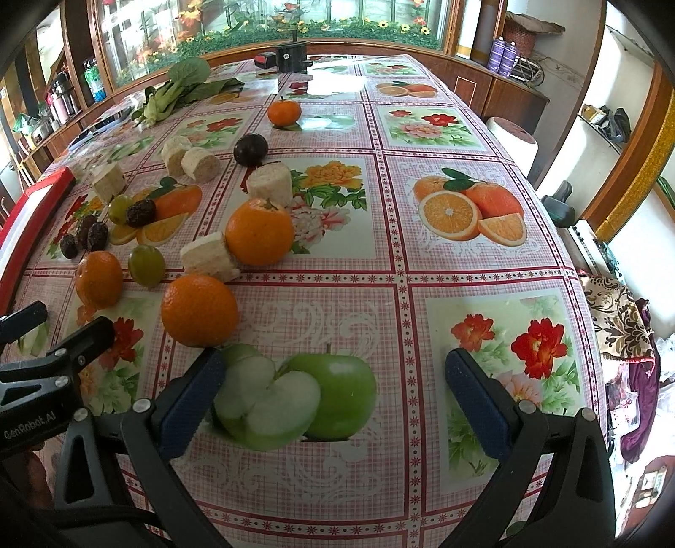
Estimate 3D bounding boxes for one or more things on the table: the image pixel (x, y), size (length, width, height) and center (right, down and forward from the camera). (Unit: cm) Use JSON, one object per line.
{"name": "orange fruit", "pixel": [197, 310], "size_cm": [3.4, 2.6, 3.3], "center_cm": [-5.7, 2.0, 10.3]}
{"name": "orange fruit", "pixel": [260, 232], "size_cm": [3.2, 2.6, 3.1], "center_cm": [-3.7, -1.6, 12.6]}

